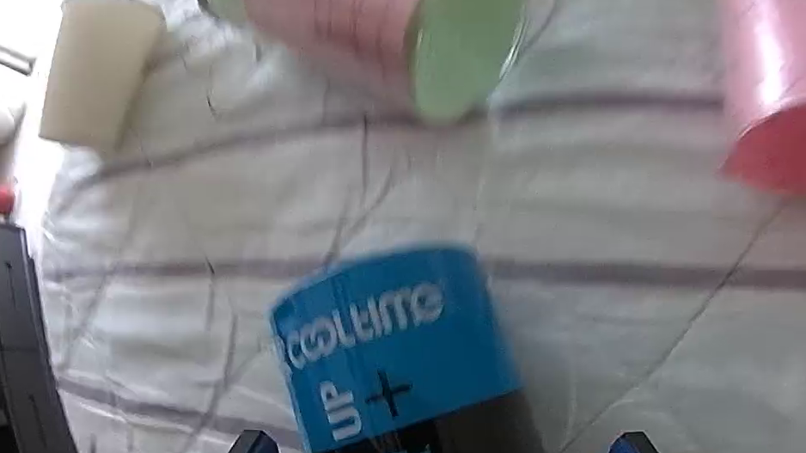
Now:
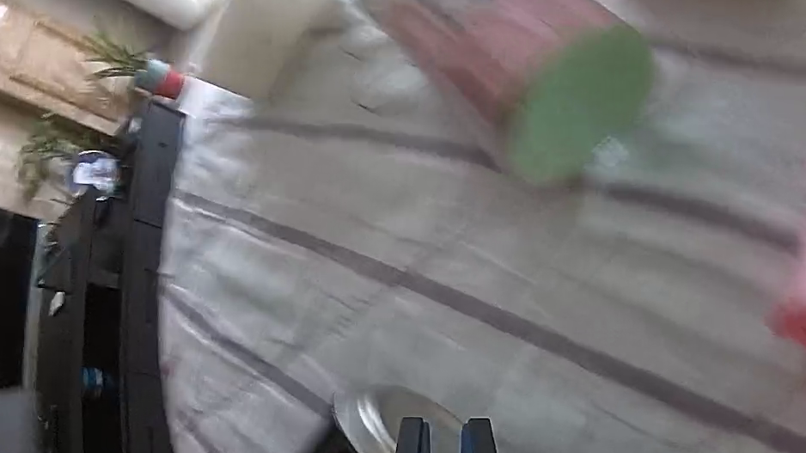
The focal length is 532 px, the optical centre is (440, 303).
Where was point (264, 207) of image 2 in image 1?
[144, 252]
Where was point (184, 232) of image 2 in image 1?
[64, 313]
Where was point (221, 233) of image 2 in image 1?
[105, 297]
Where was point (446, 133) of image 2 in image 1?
[322, 110]
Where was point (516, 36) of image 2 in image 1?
out of view
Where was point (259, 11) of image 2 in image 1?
[90, 53]
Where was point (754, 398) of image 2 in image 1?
[726, 250]
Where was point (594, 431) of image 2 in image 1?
[584, 340]
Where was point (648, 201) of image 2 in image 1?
[554, 108]
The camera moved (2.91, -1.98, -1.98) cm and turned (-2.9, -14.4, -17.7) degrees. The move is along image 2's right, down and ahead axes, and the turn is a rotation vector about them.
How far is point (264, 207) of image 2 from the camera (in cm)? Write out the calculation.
Match in image 1: (144, 252)
Lens distortion: too large to triangulate
Depth by eye ≈ 29.0 cm
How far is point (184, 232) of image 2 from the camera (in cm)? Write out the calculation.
Match in image 1: (64, 313)
Lens distortion: too large to triangulate
Depth by eye ≈ 33.7 cm
